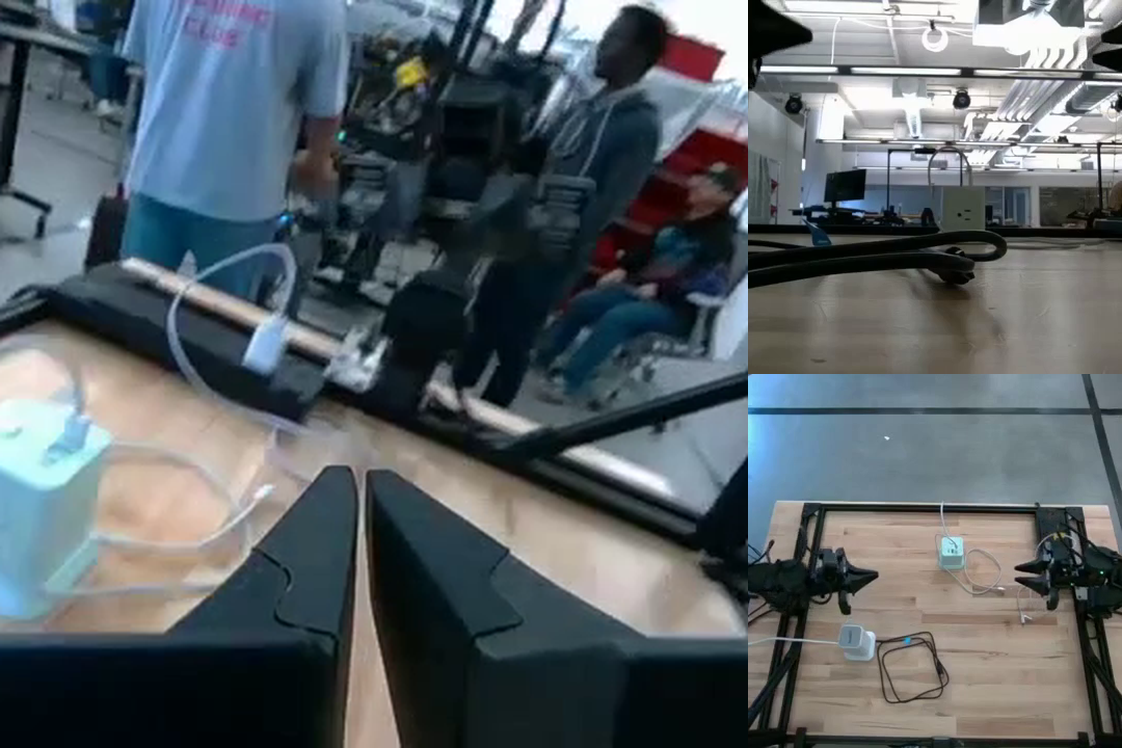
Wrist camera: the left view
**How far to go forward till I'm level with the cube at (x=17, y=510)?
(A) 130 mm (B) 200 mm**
B

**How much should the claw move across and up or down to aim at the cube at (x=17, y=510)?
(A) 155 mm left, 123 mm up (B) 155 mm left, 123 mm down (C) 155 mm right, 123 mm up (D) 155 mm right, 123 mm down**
B

